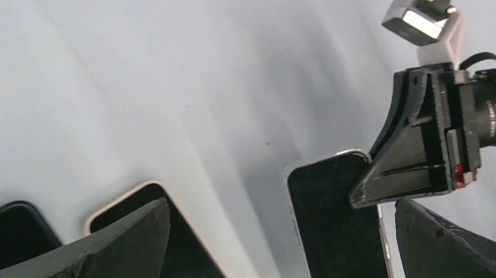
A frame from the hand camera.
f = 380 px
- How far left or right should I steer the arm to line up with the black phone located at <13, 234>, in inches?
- Left by 8 inches.
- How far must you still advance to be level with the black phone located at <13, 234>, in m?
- 0.06 metres.
